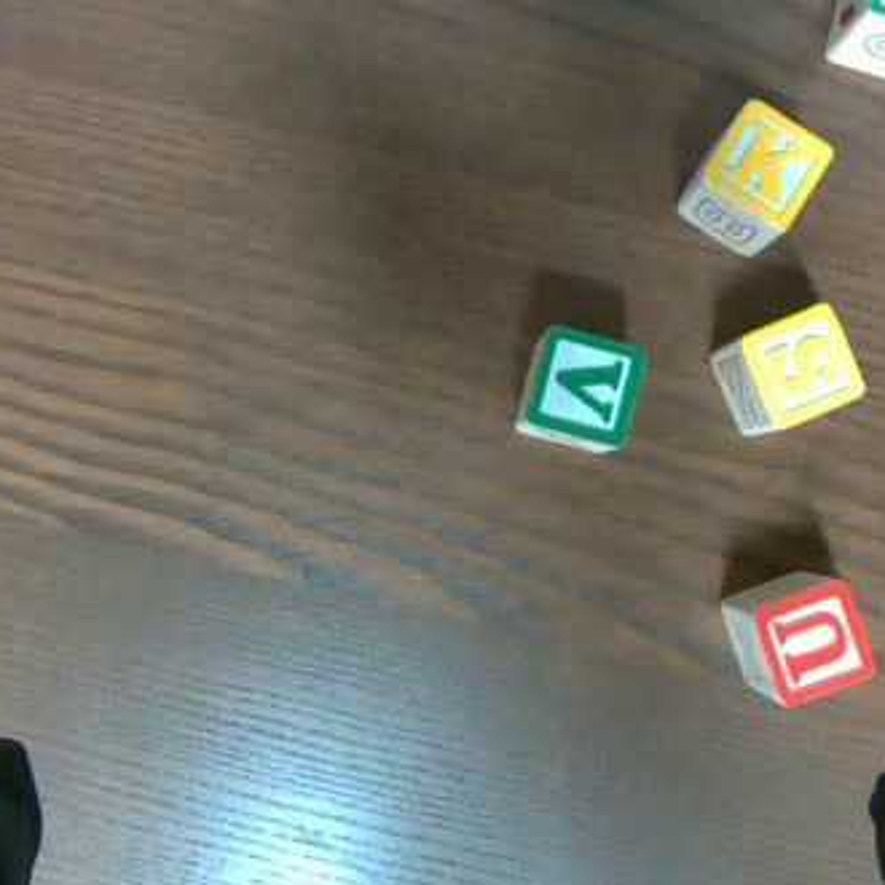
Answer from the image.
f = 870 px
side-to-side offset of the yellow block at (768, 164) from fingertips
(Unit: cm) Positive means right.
+9.6

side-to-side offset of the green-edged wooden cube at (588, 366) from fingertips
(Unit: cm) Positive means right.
+4.1

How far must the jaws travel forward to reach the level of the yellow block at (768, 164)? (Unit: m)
0.206

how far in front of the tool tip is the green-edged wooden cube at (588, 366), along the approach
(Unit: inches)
6.9

